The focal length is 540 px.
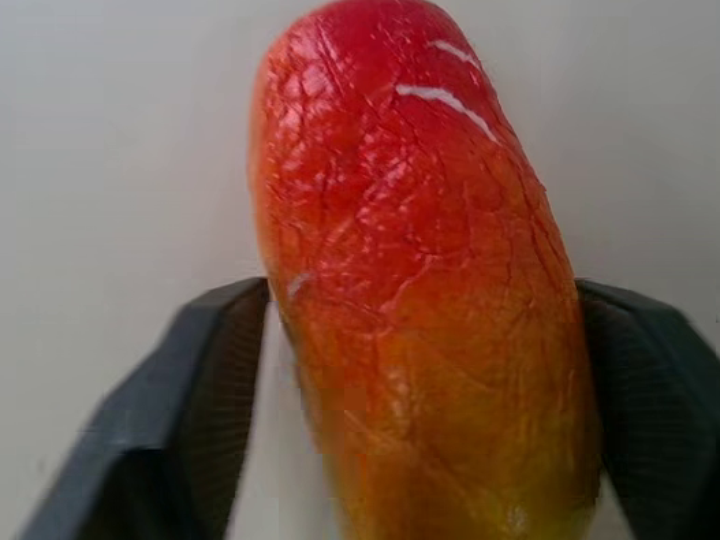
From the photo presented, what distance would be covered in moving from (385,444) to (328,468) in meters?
0.01

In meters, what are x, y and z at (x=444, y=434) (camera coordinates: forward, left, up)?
(0.069, -0.011, -0.021)

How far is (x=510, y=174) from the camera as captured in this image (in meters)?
0.08

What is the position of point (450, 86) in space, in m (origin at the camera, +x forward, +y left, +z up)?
(0.085, -0.014, 0.029)

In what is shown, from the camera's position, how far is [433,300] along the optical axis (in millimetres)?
72

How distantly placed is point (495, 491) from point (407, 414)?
15 mm

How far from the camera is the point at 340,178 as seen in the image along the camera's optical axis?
81mm

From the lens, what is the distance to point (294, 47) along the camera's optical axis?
9.0cm

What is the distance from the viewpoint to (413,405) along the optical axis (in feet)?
0.23

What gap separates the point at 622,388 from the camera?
0.244 ft

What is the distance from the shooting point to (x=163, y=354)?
0.234 ft

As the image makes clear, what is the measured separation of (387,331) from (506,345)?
0.052ft

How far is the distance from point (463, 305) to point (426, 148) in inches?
0.94

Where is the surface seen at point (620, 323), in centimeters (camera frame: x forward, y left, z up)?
(7.6, -3.7, -0.8)

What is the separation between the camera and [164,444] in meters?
0.06

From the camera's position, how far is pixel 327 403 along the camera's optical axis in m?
0.08

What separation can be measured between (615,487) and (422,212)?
48 mm

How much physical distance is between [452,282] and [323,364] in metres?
0.02
